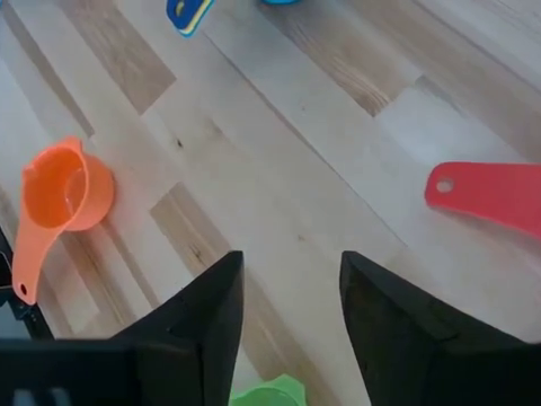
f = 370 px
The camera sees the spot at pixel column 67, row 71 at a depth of 359 millimeters.
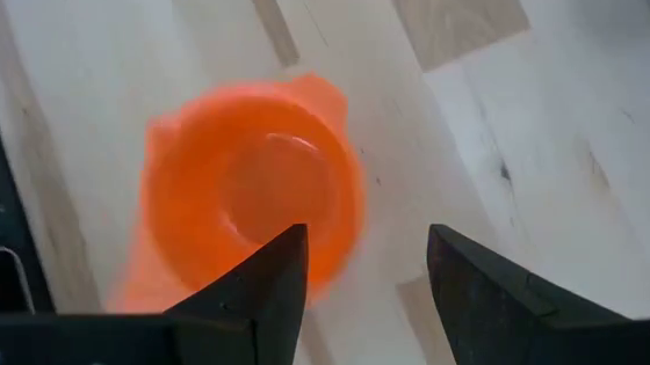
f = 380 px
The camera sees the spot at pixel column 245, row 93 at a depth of 121 millimeters.
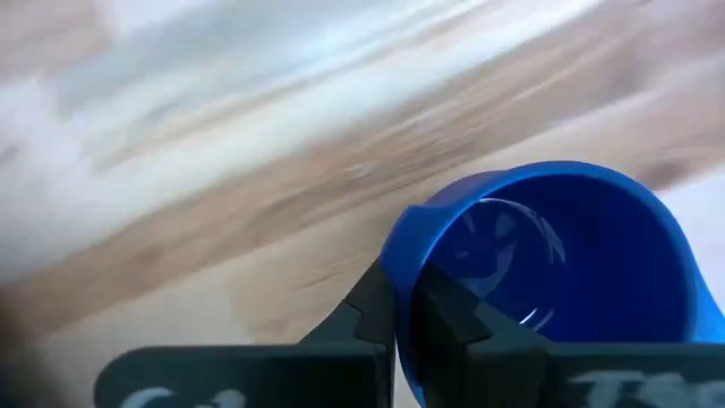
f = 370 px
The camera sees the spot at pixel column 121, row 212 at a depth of 157 millimeters.
